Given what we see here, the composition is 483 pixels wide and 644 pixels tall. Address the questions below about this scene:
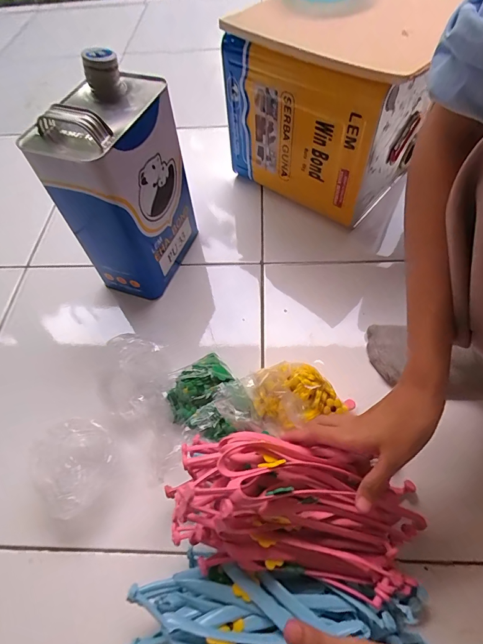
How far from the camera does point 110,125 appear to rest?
0.379 metres

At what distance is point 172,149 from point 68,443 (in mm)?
377

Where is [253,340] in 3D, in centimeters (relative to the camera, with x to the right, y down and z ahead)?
(3.0, 4.8, 88.6)

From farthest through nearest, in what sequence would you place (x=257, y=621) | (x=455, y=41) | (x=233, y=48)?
(x=233, y=48)
(x=257, y=621)
(x=455, y=41)

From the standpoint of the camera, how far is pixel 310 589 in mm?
314

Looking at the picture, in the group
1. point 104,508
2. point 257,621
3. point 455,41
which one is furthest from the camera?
point 104,508

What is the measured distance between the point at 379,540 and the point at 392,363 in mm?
206

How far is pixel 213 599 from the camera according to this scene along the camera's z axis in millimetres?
300

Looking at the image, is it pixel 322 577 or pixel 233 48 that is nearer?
pixel 322 577

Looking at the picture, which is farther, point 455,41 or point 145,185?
point 145,185

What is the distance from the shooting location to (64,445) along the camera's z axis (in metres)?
0.403

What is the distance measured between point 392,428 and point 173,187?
396 millimetres

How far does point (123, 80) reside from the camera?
1.349ft

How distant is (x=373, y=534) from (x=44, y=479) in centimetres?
34.8

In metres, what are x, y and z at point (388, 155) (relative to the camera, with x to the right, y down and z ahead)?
(0.223, -0.252, 0.535)

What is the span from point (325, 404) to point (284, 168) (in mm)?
384

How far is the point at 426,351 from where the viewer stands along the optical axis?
0.964 ft

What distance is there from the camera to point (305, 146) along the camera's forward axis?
1.703ft

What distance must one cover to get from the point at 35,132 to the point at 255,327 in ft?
1.894

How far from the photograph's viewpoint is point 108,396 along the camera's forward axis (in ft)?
1.379

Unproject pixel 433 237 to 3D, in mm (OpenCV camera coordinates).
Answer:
(160, -71, 296)

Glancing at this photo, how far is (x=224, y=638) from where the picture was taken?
0.280 meters

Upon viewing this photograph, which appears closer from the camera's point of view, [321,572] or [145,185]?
[321,572]
